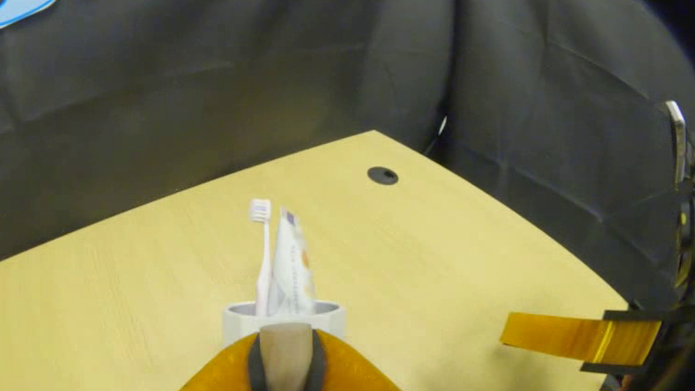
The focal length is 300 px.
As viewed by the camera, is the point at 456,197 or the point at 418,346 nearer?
the point at 418,346

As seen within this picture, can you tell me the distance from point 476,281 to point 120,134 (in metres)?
0.541

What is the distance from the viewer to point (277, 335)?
112 mm

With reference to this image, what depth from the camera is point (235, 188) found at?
0.443 metres

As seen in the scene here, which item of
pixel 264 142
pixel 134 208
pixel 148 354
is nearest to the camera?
pixel 148 354

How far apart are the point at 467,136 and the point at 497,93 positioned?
16.0cm

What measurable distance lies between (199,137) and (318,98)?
0.721 feet

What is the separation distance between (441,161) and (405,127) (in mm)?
192

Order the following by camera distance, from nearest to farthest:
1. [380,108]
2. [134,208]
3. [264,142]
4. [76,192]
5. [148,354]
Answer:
[148,354], [76,192], [134,208], [264,142], [380,108]

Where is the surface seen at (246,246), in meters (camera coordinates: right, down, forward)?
(-0.131, 0.077, 0.365)

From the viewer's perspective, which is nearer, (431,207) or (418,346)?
(418,346)

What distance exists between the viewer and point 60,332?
0.183 meters

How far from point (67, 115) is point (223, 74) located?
229 millimetres

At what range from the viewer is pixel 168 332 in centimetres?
24.1

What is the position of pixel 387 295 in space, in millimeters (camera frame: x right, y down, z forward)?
(53, 135, 335)

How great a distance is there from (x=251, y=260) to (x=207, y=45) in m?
0.336

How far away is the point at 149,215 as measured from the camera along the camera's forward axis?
36.9 centimetres

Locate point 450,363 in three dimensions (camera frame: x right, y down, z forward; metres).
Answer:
(0.132, 0.211, 0.273)

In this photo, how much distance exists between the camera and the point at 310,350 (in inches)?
4.22

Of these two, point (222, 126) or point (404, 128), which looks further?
point (404, 128)

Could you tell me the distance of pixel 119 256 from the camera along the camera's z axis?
300mm

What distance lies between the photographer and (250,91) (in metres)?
0.402

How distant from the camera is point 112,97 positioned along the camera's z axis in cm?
26.5
